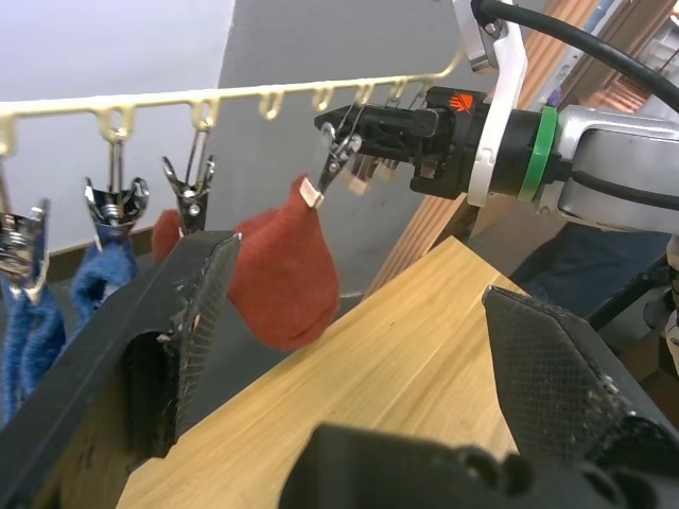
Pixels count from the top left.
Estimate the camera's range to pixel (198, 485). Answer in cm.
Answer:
Maybe 27.1 cm.
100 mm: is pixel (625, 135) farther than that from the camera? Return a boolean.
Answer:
True
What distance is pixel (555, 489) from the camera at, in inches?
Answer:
Pixel (555, 489) sits about 2.1 in away.
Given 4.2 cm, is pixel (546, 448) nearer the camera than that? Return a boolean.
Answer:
False
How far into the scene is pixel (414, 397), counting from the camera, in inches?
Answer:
Its depth is about 15.0 in.
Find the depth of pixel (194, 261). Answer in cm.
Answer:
Roughly 7.7 cm from the viewpoint.
